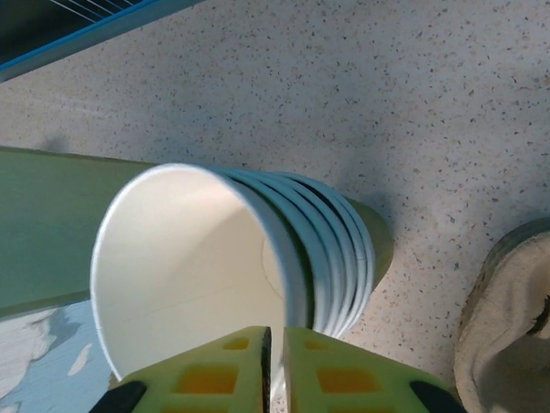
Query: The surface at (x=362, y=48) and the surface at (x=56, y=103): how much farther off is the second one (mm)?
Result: The difference in camera distance, the surface at (x=56, y=103) minus the surface at (x=362, y=48), is 210mm.
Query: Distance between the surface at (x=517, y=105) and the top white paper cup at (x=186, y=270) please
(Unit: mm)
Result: The real-world distance between the surface at (x=517, y=105) and the top white paper cup at (x=186, y=270) is approximately 226mm.
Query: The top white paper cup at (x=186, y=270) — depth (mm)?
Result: The camera's distance to the top white paper cup at (x=186, y=270) comes out to 163mm.
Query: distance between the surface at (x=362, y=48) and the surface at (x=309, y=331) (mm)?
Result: The distance separating the surface at (x=362, y=48) and the surface at (x=309, y=331) is roughly 253mm.
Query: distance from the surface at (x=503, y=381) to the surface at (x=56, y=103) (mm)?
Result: From the surface at (x=503, y=381) to the surface at (x=56, y=103) it is 565mm.
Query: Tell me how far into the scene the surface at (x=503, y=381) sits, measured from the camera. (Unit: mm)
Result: Looking through the camera, the surface at (x=503, y=381) is about 164mm away.
